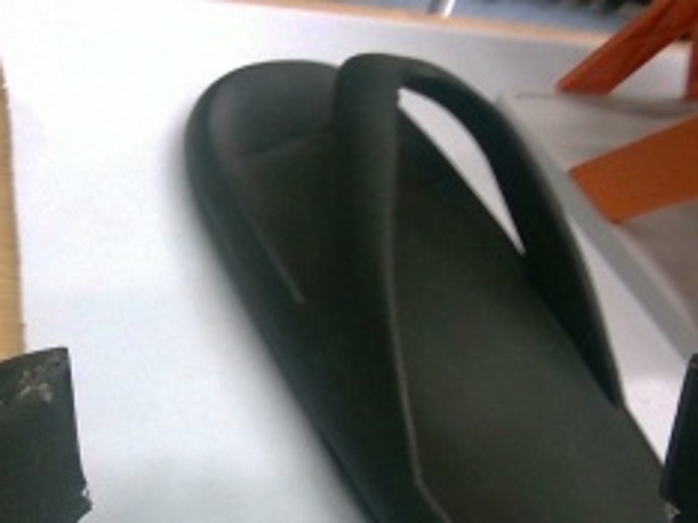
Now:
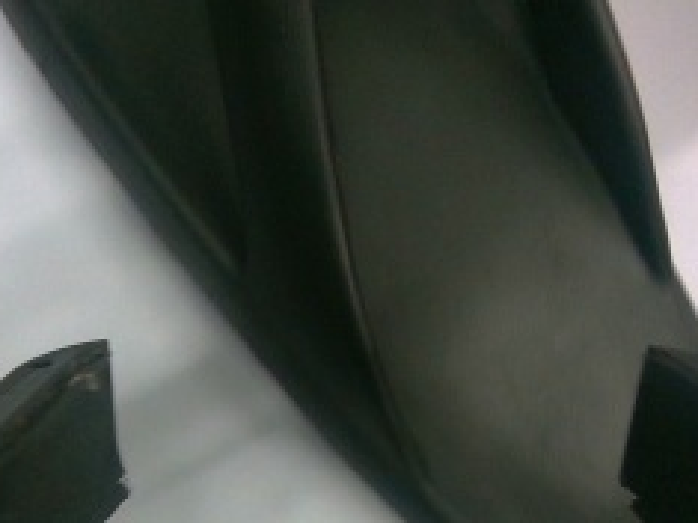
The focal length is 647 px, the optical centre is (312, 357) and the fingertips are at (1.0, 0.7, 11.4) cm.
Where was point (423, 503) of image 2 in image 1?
[429, 519]
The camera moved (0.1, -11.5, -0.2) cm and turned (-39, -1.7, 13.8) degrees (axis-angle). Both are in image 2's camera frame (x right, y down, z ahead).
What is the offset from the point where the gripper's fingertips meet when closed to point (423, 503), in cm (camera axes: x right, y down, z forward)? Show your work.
In image 1: (429, 519)
Lens distortion: small
With the camera's turn undone = (429, 519) rotated by (39, 1.7, -13.8) degrees = (441, 20)
Shift in y = 20 − 503 = -483 px
Pixels from centre = 20 − 357 = -337 px
Depth = (focal length × move down − pixels from centre × move ahead) ÷ shift = (647 × (-11.5) − (-337) × (-0.2)) ÷ (-483) = (-7440.5 − 67.4) ÷ (-483) = -7507.9 ÷ (-483) = 15.5 cm
Right of the camera = (x − centre x) × depth ÷ focal length = (423 − 312) × 15.5 ÷ 647 = 2.7 cm
Down from the camera = (y − centre y) × depth ÷ focal length = (503 − 357) × 15.5 ÷ 647 = 3.5 cm
From the fingertips = (right, down, depth) − fingertips = (2.7, 3.5, 15.5) − (1.0, 0.7, 11.4) = (1.7, 2.8, 4.1) cm
Would the fingertips close on that exact spot? no
